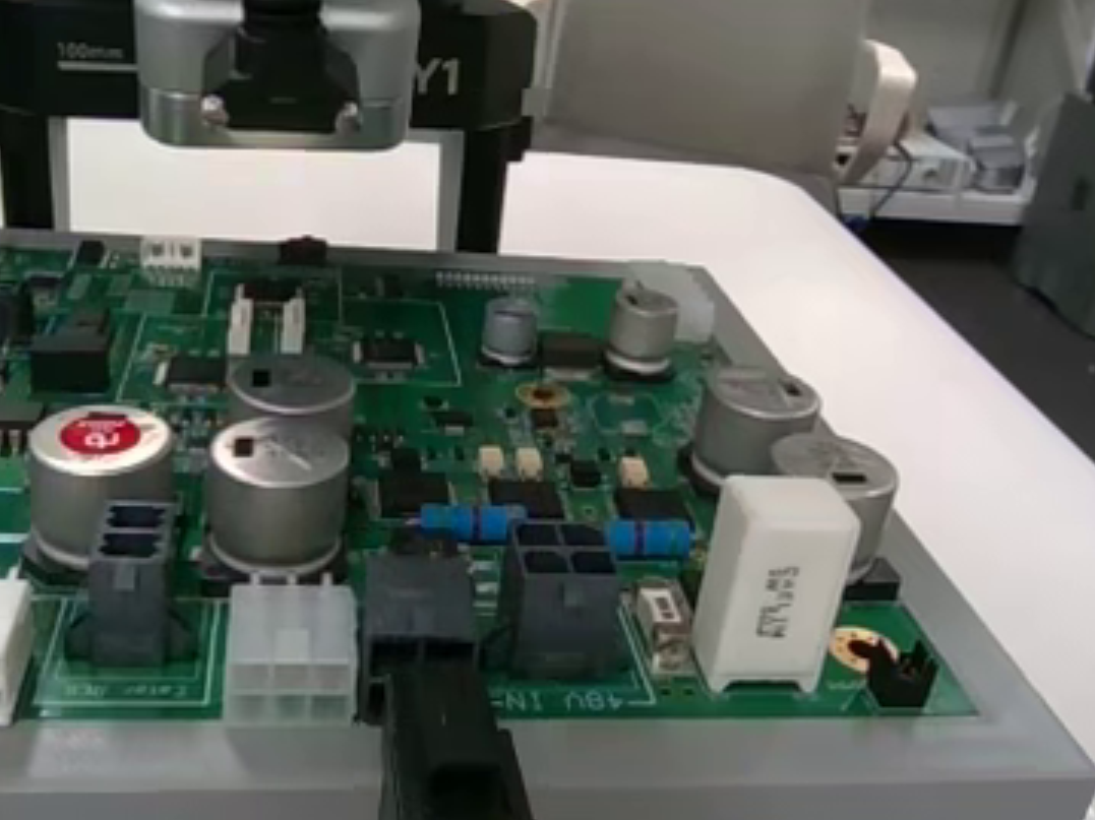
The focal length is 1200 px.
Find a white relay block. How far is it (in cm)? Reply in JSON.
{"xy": [776, 574], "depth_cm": 13.4}
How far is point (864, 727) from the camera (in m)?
0.138
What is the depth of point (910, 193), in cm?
280.9
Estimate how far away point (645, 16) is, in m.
1.710
